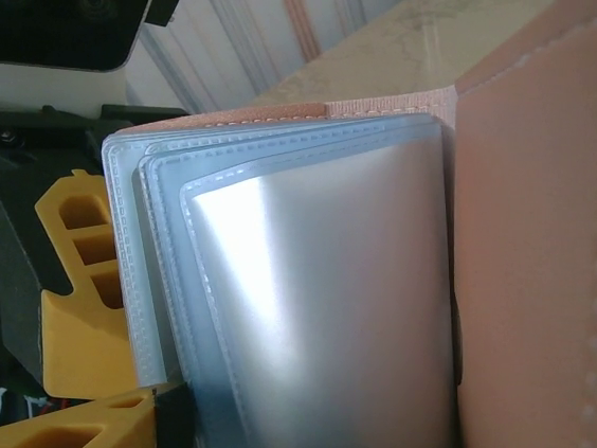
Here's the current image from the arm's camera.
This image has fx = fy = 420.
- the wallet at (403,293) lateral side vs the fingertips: right
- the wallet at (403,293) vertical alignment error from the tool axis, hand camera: up by 3 cm
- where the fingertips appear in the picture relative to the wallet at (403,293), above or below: below
